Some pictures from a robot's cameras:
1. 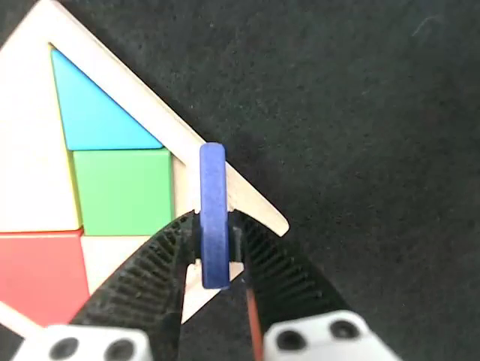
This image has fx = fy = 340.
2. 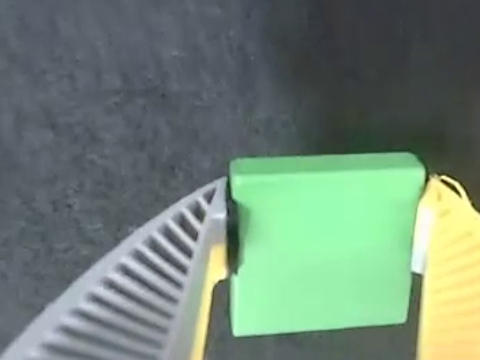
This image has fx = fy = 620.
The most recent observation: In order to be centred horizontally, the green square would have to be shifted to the left.
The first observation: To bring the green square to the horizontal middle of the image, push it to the right.
